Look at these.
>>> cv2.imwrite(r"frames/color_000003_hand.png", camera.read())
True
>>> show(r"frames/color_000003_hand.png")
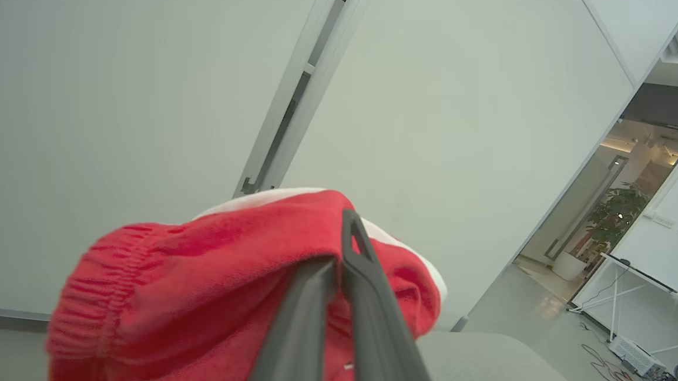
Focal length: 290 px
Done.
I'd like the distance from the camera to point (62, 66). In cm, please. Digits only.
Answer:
41.8
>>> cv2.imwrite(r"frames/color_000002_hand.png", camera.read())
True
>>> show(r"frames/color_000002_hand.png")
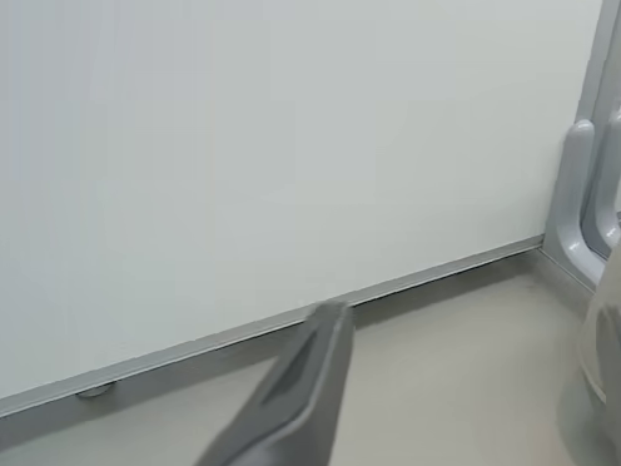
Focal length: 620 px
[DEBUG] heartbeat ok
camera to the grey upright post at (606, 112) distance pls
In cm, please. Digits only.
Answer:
71.0
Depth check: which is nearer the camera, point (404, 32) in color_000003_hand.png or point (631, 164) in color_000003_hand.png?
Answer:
point (404, 32) in color_000003_hand.png
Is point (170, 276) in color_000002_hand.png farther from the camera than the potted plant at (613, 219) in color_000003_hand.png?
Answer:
Nope
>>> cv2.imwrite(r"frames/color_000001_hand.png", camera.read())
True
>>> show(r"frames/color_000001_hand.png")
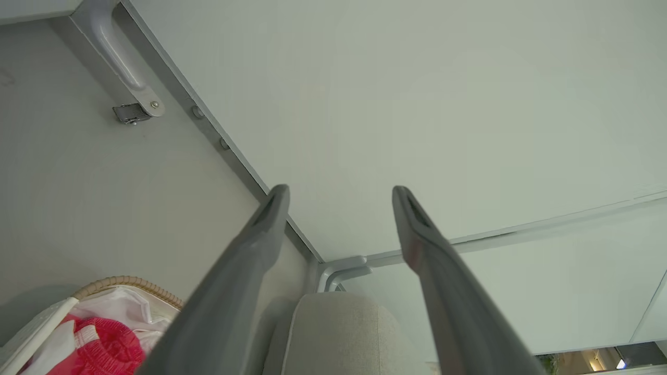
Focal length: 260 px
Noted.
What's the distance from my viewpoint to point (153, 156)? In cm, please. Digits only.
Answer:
55.1
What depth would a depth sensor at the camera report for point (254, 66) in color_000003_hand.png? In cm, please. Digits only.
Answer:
52.1
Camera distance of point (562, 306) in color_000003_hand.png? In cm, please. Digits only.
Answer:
318.3
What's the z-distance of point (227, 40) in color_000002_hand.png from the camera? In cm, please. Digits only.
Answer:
50.2
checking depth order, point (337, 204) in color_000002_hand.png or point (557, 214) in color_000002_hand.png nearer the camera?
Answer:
point (337, 204) in color_000002_hand.png
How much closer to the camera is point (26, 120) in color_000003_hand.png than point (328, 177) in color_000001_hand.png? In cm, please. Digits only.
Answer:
29.5
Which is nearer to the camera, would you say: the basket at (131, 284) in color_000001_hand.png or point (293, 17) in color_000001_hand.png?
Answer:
basket at (131, 284) in color_000001_hand.png
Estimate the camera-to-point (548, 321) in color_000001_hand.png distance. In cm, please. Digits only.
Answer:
102.3
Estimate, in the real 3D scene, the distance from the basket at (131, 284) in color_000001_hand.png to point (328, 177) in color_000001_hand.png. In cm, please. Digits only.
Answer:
49.6
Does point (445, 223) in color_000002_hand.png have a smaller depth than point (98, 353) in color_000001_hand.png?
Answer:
Nope
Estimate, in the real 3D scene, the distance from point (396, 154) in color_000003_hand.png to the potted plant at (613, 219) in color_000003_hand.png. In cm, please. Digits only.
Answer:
421.8
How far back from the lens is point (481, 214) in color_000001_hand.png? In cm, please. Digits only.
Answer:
75.1
